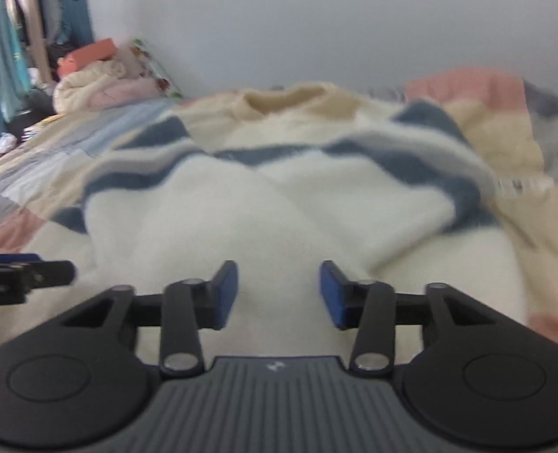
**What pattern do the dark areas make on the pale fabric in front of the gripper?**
Broad dark stripes

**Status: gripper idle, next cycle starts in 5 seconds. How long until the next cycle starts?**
5 seconds

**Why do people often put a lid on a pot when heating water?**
A lid keeps heat in, so the water boils sooner.

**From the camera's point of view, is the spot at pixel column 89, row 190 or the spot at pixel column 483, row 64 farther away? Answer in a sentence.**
It's the spot at pixel column 483, row 64.

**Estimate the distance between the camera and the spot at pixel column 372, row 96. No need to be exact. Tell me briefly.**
Depth: 56 centimeters.

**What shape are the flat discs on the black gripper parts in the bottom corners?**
Round

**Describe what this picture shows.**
A black gripper is in front of a pale piece of fabric with dark stripes, with more cloth and blurry objects behind it.

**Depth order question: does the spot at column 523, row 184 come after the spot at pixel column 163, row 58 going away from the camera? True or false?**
false

